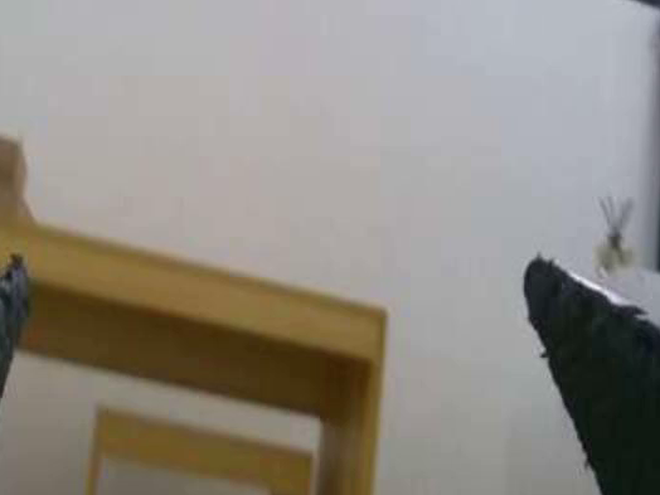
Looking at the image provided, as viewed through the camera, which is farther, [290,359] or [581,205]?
[581,205]

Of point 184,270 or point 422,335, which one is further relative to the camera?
point 422,335

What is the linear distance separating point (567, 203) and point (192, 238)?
1.48 metres

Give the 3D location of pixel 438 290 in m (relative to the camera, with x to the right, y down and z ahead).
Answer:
(0.388, 0.120, 2.329)

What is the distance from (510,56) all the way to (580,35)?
1.101ft

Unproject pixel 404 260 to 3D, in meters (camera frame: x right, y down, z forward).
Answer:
(0.262, 0.036, 2.301)

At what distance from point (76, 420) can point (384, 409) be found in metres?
1.06

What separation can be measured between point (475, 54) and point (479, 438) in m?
1.11

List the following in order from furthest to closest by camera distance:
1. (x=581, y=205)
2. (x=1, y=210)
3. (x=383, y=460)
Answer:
(x=581, y=205)
(x=383, y=460)
(x=1, y=210)

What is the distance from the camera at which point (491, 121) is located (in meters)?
2.50

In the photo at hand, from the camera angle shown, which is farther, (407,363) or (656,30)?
(656,30)

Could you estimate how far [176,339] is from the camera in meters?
1.67

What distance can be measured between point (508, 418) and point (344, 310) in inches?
42.77

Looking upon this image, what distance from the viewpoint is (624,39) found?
277.2 cm

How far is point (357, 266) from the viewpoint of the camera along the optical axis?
2234 mm

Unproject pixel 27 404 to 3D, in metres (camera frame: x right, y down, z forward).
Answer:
(-0.962, 0.375, 1.799)

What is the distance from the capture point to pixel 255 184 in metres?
2.15

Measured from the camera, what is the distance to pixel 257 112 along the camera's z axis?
218.7 centimetres

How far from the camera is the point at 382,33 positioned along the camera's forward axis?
2.40 m

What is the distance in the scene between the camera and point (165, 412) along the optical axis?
1.94 metres

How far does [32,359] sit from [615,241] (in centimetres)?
186.3

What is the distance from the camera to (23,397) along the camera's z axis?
179.5 centimetres

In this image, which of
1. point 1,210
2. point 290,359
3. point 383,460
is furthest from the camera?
point 383,460
